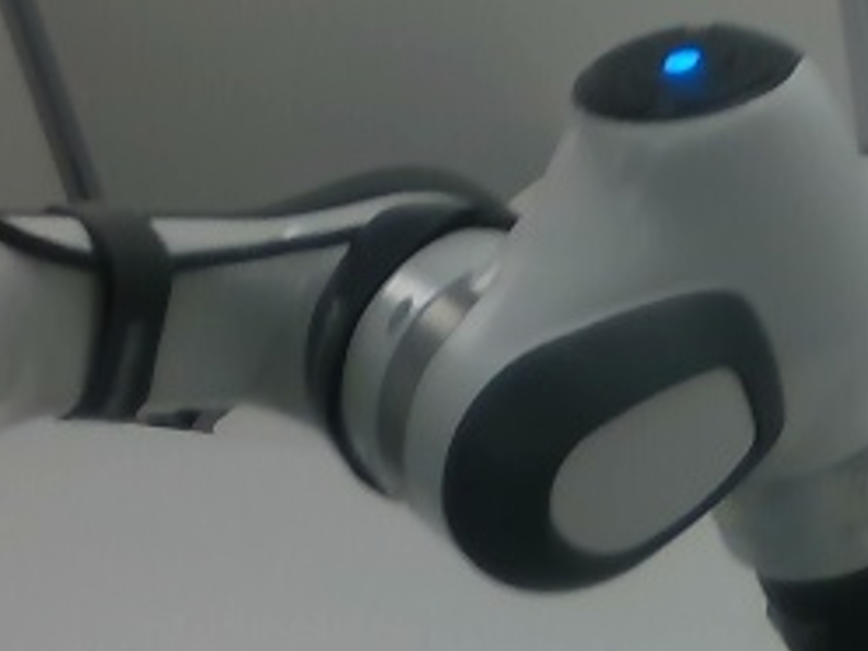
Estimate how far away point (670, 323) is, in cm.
62.3
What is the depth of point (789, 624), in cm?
76.1
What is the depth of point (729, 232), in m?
0.627
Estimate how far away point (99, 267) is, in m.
0.638
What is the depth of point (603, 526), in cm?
63.3
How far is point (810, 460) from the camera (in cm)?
68.7
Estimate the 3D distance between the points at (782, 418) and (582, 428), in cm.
8.6
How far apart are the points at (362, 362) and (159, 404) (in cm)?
7.2
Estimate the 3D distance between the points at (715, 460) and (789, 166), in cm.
9.0
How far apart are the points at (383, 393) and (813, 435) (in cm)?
13.8
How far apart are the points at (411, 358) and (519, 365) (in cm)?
4.2
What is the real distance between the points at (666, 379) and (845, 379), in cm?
8.1
